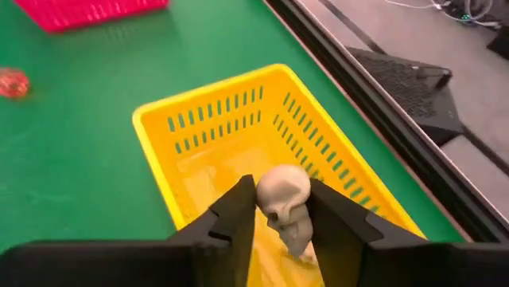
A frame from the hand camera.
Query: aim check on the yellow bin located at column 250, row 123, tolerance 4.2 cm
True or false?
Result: True
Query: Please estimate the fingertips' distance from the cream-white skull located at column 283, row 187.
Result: 1.8 cm
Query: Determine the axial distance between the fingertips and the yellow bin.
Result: 11.5 cm
